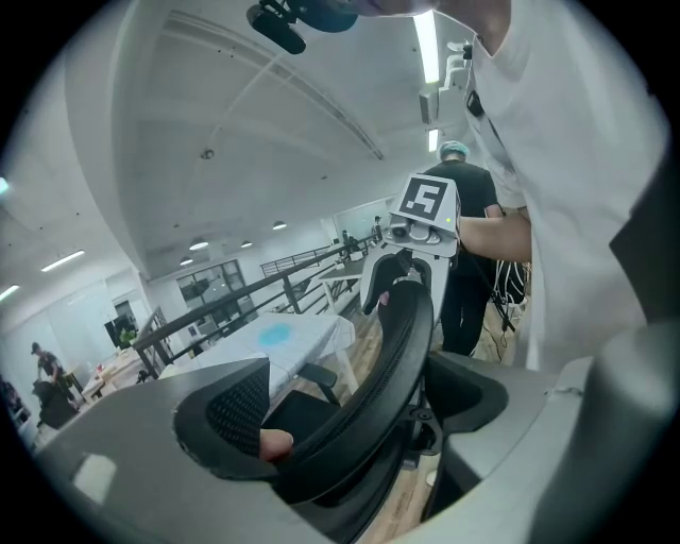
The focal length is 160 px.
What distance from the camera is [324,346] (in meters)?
0.790

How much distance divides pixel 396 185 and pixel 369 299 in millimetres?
5526

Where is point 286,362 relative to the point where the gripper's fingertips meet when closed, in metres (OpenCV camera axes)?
(-0.261, 0.338, 0.519)

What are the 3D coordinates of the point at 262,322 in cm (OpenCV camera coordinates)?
(-62.7, 37.9, 113.6)

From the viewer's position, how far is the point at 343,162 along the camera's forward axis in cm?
431.1

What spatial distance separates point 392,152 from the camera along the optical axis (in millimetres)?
4092

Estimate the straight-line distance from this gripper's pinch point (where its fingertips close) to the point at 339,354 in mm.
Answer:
992

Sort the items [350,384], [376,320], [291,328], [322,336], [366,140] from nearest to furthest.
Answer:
[322,336] < [291,328] < [350,384] < [376,320] < [366,140]

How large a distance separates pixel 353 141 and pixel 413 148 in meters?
2.011

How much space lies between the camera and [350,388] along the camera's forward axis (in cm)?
106.5

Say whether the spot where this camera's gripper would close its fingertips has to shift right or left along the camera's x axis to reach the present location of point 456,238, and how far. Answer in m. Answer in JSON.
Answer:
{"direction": "right", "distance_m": 0.141}

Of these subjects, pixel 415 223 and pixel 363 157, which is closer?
pixel 415 223

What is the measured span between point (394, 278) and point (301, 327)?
0.797 meters

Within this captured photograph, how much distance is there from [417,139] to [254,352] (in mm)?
5399

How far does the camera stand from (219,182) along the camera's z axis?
288.3cm

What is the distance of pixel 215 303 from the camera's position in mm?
1132

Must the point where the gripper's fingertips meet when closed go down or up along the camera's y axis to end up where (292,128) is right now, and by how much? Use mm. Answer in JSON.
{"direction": "up", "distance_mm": 2782}

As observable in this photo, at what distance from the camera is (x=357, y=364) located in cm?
143.9

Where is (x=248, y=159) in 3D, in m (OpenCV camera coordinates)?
(-2.040, -2.417, 2.691)

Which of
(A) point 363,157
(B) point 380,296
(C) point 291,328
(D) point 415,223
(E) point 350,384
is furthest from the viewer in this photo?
(A) point 363,157

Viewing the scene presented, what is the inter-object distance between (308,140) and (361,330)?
3.896m

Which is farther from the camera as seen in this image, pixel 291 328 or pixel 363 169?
pixel 363 169

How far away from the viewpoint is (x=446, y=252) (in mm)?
188

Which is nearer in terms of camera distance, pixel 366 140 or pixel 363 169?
pixel 366 140

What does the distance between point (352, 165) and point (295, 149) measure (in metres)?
2.266

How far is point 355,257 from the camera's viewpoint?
2707 millimetres

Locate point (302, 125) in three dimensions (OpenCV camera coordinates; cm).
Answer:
(-78.9, -278.1, 233.9)
